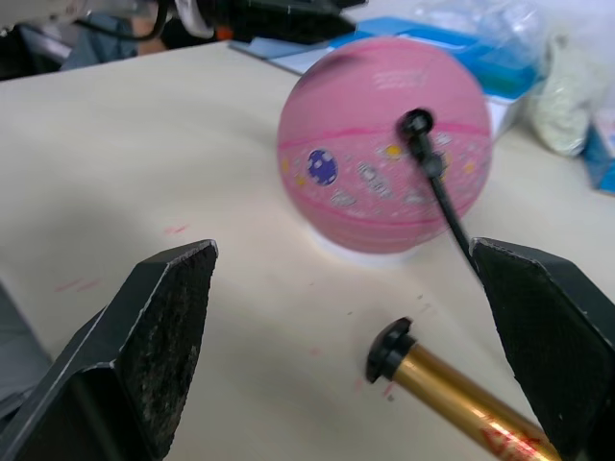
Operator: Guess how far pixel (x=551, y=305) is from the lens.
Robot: 70 mm
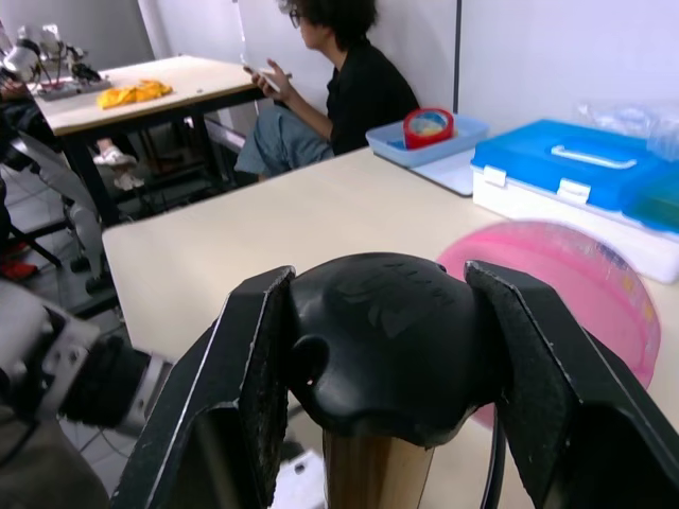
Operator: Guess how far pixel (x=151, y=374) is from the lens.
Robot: 300 mm
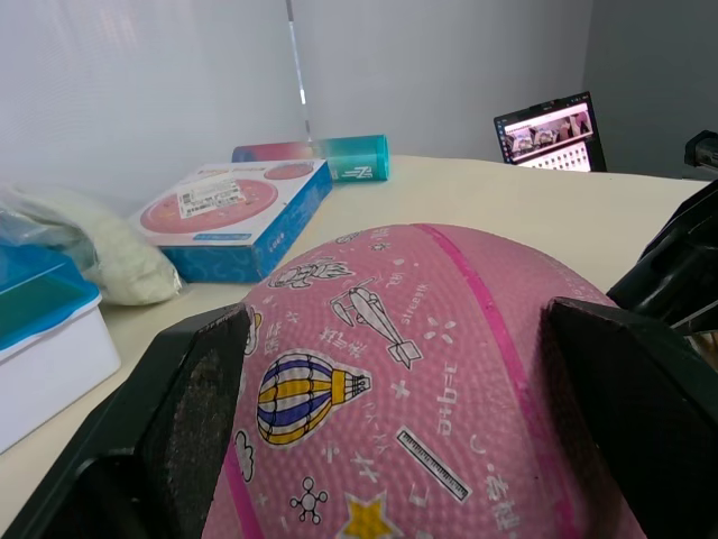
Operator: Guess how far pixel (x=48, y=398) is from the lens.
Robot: 297 mm
